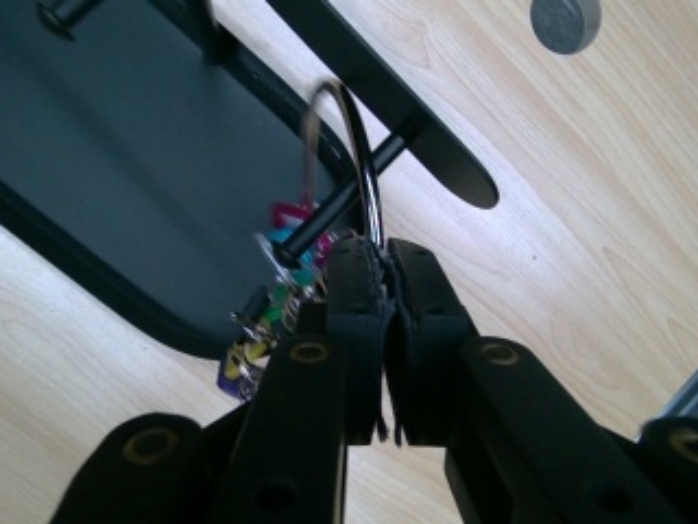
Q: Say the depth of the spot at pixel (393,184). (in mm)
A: 301 mm
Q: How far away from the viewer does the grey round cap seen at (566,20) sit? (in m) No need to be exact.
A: 0.32 m
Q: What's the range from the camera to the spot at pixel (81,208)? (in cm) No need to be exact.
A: 27 cm
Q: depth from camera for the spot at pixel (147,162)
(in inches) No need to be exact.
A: 11 in
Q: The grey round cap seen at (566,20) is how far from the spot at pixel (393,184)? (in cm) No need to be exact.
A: 16 cm
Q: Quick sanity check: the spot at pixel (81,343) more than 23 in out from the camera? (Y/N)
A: N
